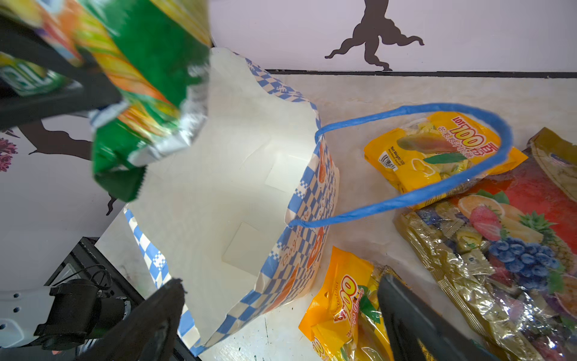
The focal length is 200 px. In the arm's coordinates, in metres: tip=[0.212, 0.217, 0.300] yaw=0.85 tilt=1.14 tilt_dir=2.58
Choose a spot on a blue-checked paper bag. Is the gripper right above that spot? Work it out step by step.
Blue-checked paper bag: at (285, 277)
Going straight down, the gripper lands at: (335, 317)
Gap right in the image ~ -0.020 m
Gap up in the image ~ 0.020 m
Image right, in the arm's axes = (cos(yaw), sin(yaw)) = (cos(0.85), sin(0.85)) = (0.660, 0.751)
Image up, in the arm's axes = (-sin(yaw), cos(yaw)) = (-0.751, 0.660)
Move = gap right * image right + gap up * image up = -0.020 * (0.660, 0.751) + 0.020 * (-0.751, 0.660) = (-0.028, -0.002) m
Goal = tip + move = (0.212, 0.217) + (-0.028, -0.002) = (0.184, 0.215) m
Length of the move = sqrt((-0.028)**2 + (-0.002)**2) = 0.028 m
Lined up (within 0.02 m)? 0.028 >= 0.02, so no
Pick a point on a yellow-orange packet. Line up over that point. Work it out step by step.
Yellow-orange packet: at (417, 154)
Going straight down, the gripper lands at: (335, 317)
Gap right in the image ~ 0.170 m
Gap up in the image ~ 0.197 m
Image right, in the arm's axes = (cos(yaw), sin(yaw)) = (cos(0.85), sin(0.85)) = (0.660, 0.751)
Image up, in the arm's axes = (-sin(yaw), cos(yaw)) = (-0.751, 0.660)
Move = gap right * image right + gap up * image up = 0.170 * (0.660, 0.751) + 0.197 * (-0.751, 0.660) = (-0.036, 0.258) m
Goal = tip + move = (0.212, 0.217) + (-0.036, 0.258) = (0.176, 0.475) m
Length of the move = sqrt((-0.036)**2 + 0.258**2) = 0.260 m
Lined up before moving (within 0.02 m)? 0.260 >= 0.02, so no
